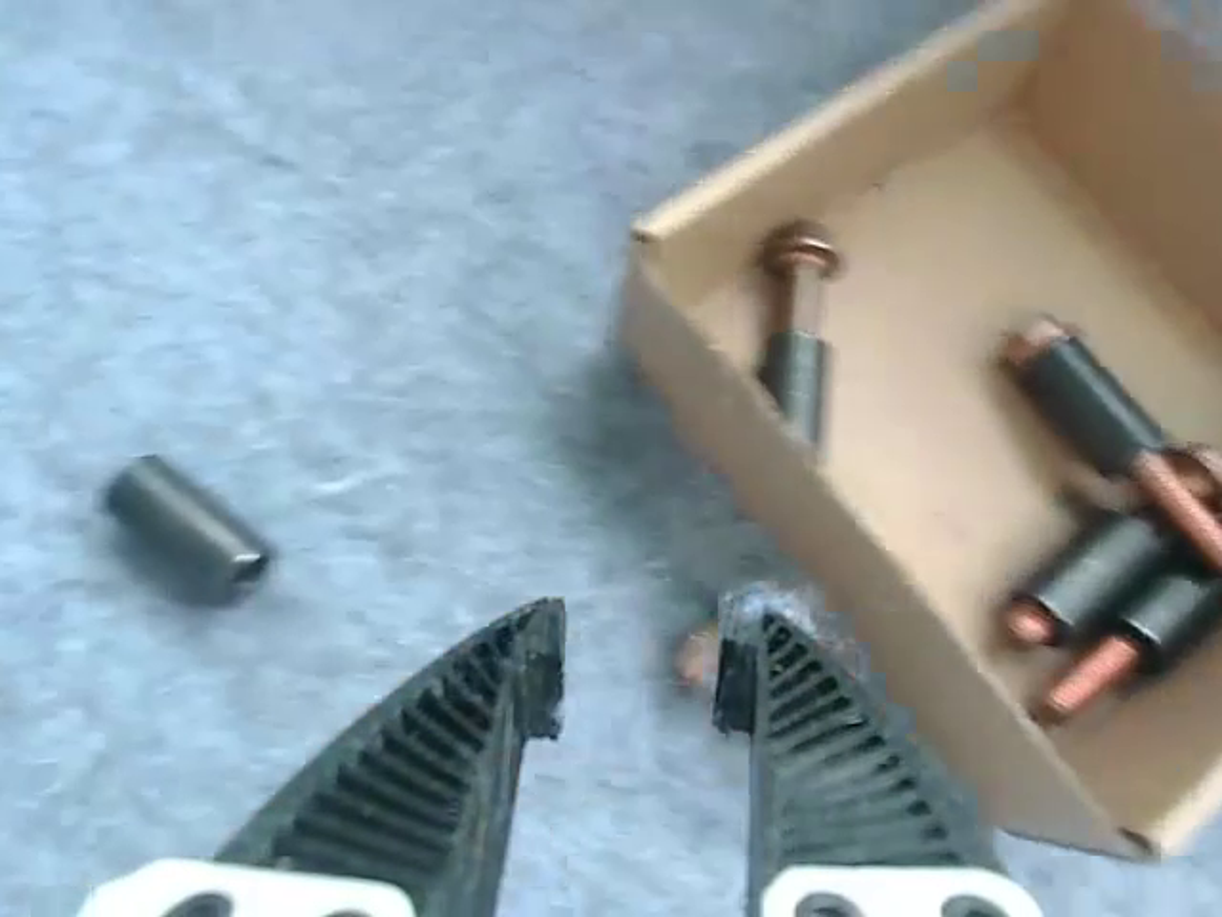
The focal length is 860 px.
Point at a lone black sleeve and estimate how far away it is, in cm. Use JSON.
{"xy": [186, 526], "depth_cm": 18.5}
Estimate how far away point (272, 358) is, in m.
0.21
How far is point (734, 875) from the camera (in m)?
0.19
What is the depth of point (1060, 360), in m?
0.22
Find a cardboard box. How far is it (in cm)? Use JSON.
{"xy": [753, 413], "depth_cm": 18.0}
